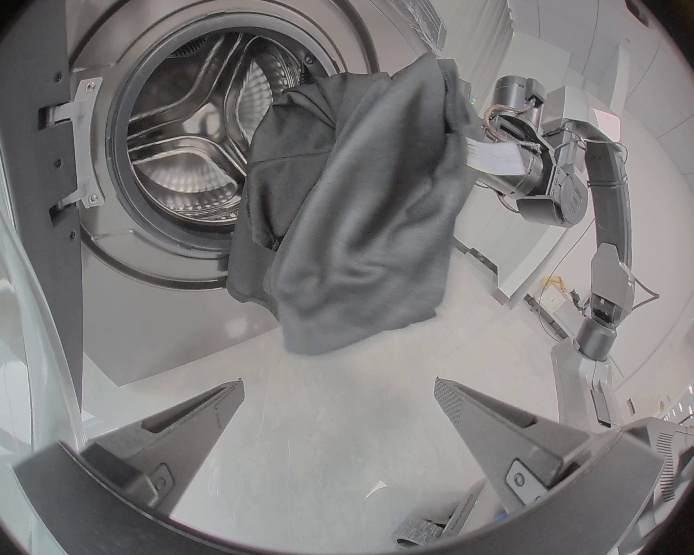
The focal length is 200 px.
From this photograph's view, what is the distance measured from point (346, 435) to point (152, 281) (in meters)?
0.494

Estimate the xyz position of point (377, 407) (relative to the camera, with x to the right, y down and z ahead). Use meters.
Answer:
(0.084, 0.349, 0.491)

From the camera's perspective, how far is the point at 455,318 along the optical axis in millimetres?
1030

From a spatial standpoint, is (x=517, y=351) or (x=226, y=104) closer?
(x=226, y=104)

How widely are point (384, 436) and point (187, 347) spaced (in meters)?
0.510

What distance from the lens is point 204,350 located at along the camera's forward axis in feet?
1.256

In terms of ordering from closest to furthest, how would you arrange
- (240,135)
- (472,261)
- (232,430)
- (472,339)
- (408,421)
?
(232,430), (240,135), (408,421), (472,339), (472,261)

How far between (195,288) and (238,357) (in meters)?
0.252

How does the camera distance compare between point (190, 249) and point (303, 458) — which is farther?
point (303, 458)

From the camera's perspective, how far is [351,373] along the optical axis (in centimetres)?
54.7

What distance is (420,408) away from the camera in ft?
1.751

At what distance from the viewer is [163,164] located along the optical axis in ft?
1.038

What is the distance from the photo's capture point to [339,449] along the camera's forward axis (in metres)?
0.372

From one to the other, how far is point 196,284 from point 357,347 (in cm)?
48.9

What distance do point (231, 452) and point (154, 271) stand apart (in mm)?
362

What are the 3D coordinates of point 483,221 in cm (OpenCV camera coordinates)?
(153.6, -63.1, 201.9)

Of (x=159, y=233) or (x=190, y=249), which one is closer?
(x=159, y=233)

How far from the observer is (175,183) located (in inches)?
14.15

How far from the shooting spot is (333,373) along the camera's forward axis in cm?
52.5

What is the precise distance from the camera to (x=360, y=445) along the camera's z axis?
1.299ft

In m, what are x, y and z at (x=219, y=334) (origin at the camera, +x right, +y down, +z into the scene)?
(-0.278, 0.126, 0.388)

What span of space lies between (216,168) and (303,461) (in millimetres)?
708

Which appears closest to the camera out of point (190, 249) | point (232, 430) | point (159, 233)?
point (159, 233)
